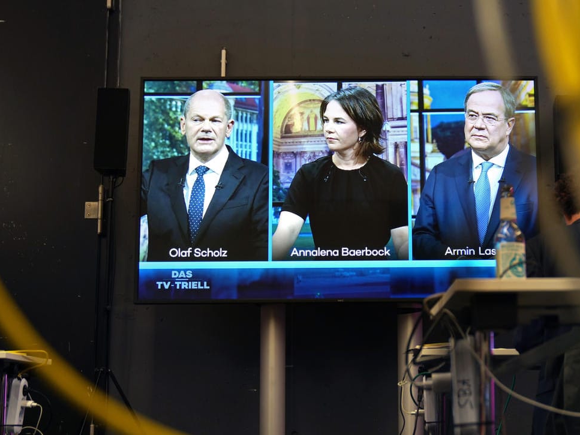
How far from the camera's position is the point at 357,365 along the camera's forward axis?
401 centimetres

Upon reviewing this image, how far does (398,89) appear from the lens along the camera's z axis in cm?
383

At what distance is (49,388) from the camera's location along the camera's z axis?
157 inches

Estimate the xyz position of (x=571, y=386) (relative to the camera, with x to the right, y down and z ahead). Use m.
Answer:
(0.84, 0.50, 2.27)

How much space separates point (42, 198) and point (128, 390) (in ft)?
3.73

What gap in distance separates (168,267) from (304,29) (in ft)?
5.24

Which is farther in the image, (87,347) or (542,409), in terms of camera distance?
(87,347)

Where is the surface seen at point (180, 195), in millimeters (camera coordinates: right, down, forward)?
(-543, -107, 3788)

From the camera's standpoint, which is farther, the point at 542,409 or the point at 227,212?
the point at 227,212

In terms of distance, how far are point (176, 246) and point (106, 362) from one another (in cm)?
76

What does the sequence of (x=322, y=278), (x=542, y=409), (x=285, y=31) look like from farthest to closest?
(x=285, y=31), (x=322, y=278), (x=542, y=409)

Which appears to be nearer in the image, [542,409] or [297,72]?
[542,409]

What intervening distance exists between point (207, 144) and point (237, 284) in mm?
728

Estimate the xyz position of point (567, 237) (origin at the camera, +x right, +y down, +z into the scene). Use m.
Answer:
(0.93, 0.07, 2.54)

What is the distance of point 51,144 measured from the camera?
165 inches

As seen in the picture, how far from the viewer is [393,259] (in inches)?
145

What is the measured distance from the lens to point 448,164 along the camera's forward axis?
148 inches

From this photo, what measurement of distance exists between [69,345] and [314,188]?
154cm

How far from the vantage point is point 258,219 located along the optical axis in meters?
3.74

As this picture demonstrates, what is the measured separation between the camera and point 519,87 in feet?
12.5

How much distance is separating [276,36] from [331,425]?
2.16 meters

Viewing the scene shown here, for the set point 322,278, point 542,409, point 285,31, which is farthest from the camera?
point 285,31

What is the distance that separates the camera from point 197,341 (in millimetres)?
4051
